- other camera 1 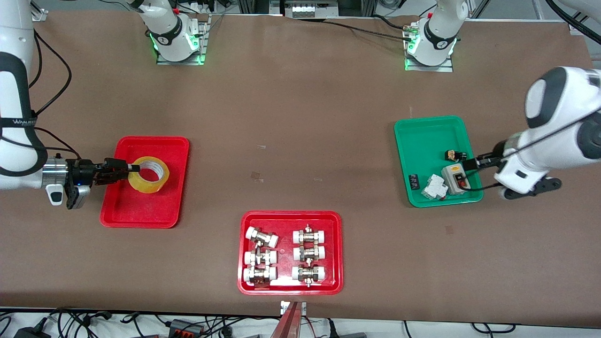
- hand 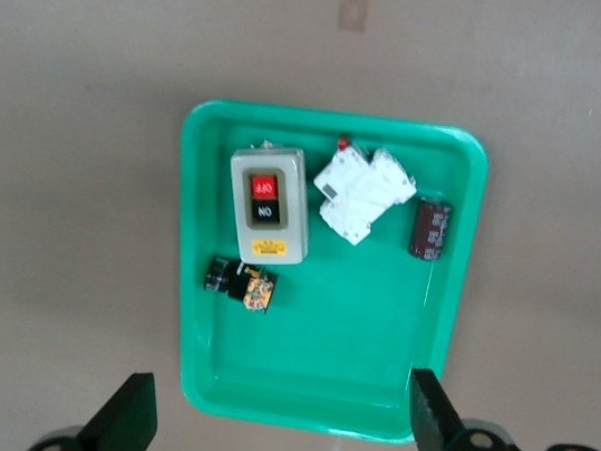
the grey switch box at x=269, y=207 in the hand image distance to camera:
14 inches.
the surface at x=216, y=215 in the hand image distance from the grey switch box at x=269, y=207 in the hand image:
3 inches.
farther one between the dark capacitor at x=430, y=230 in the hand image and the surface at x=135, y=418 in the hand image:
The dark capacitor at x=430, y=230 in the hand image.
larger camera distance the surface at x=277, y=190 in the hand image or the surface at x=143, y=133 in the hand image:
The surface at x=143, y=133 in the hand image.
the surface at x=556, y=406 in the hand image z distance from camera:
18 inches.
